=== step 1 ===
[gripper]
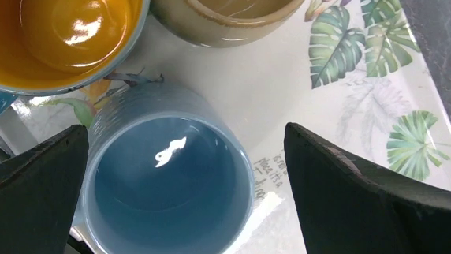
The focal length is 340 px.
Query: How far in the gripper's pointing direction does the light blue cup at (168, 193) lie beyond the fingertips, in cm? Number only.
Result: 1.5
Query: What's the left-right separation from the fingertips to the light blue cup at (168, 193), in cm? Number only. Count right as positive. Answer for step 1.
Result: -1.2
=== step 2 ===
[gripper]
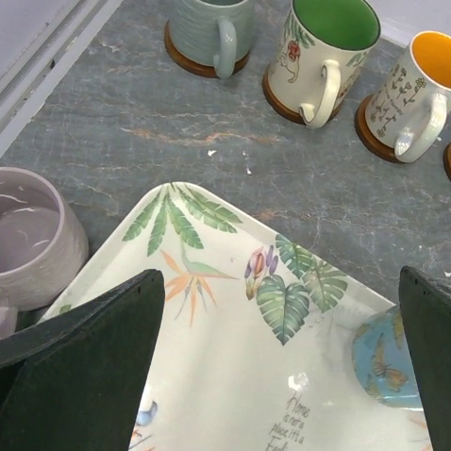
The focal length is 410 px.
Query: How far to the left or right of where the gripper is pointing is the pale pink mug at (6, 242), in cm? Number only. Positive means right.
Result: -24.8
